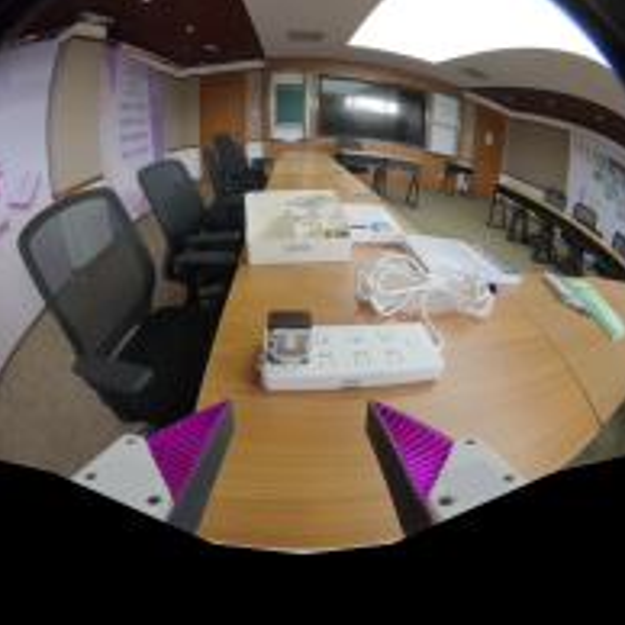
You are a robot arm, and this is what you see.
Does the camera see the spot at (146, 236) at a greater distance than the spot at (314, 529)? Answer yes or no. Yes
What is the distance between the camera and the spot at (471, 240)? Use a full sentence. The spot at (471, 240) appears at a camera distance of 118.2in.
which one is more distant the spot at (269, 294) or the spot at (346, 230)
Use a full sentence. For the spot at (269, 294) versus the spot at (346, 230), the deeper object is the spot at (346, 230).
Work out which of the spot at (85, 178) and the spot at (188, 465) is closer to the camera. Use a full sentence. Between the spot at (85, 178) and the spot at (188, 465), the one more in the foreground is the spot at (188, 465).
